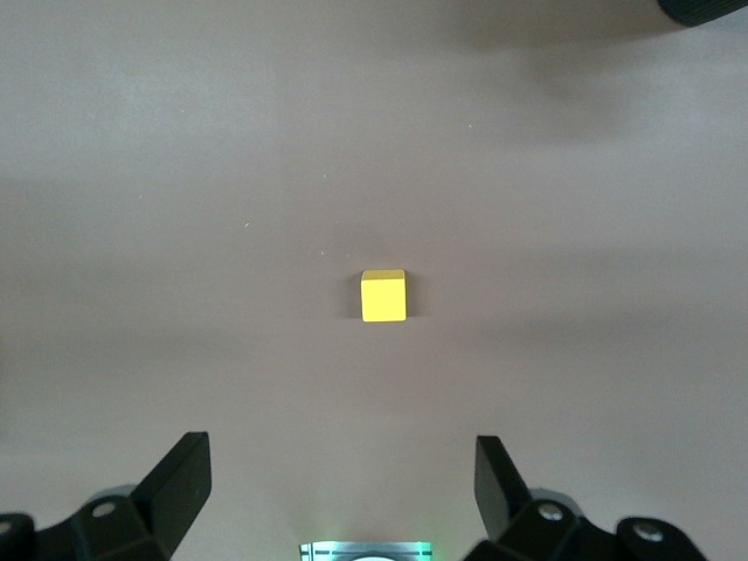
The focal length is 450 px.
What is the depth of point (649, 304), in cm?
55.1
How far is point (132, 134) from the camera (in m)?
0.519
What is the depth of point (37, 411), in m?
0.616
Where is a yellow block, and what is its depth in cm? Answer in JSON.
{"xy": [383, 296], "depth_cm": 50.7}
